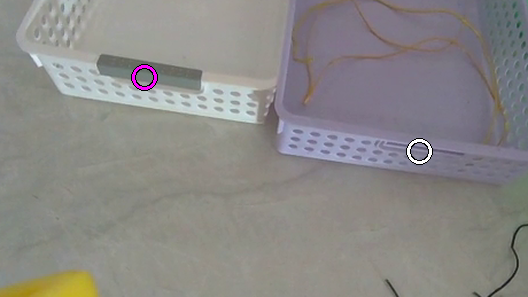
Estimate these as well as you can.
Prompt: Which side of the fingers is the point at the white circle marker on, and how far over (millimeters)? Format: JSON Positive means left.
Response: {"left_mm": -85}

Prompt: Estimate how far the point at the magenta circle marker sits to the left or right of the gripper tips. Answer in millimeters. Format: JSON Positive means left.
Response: {"left_mm": 139}

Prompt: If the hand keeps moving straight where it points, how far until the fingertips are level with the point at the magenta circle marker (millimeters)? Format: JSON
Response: {"estimate_mm": 267}

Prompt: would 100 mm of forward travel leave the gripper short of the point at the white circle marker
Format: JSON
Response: {"estimate": true}

